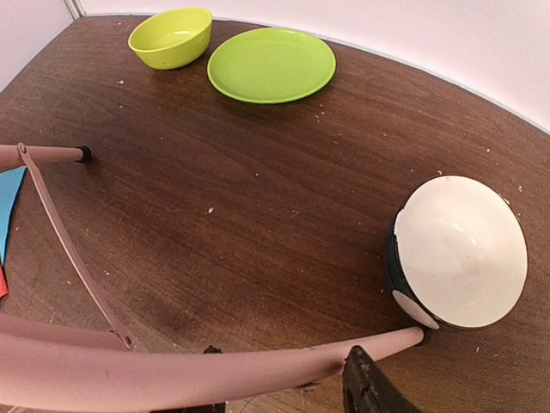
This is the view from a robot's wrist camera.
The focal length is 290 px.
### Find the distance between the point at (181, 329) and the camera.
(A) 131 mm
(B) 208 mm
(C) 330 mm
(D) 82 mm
(B) 208 mm

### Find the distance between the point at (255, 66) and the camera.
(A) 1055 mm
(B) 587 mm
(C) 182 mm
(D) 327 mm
(D) 327 mm

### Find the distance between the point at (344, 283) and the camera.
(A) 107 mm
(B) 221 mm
(B) 221 mm

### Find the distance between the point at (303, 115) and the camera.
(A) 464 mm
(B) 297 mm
(B) 297 mm

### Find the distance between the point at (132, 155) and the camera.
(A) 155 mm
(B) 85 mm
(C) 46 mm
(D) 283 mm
(D) 283 mm

